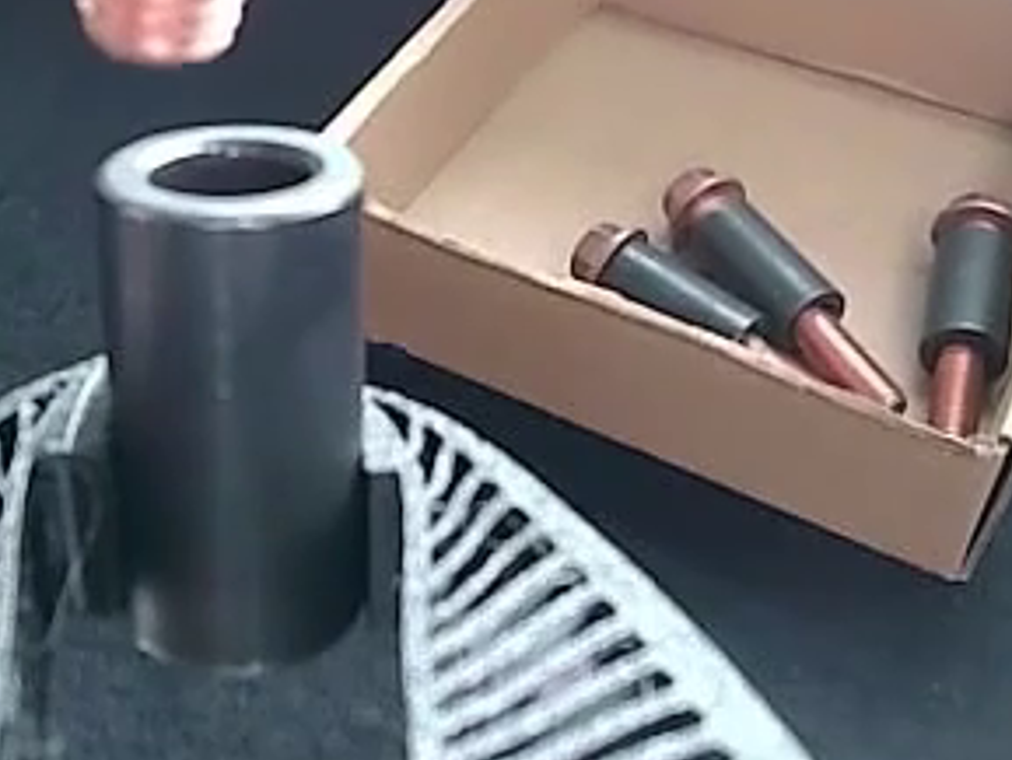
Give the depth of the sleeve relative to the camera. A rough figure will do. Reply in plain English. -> The camera is 11 cm from the sleeve.
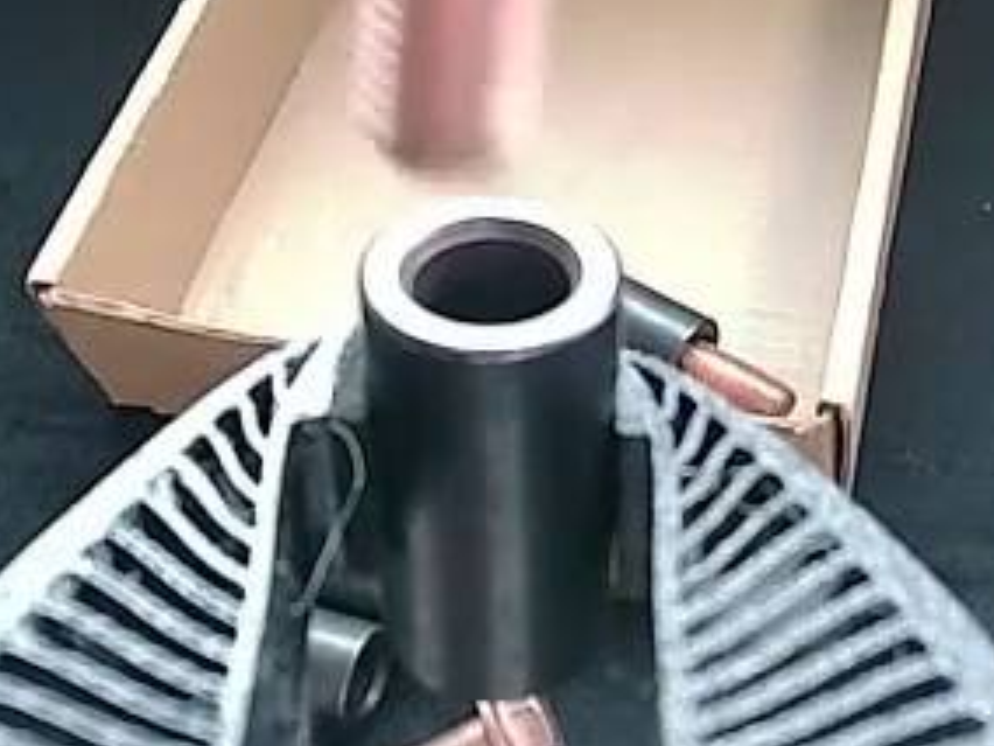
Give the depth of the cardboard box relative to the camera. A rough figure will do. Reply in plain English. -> The camera is 30 cm from the cardboard box.
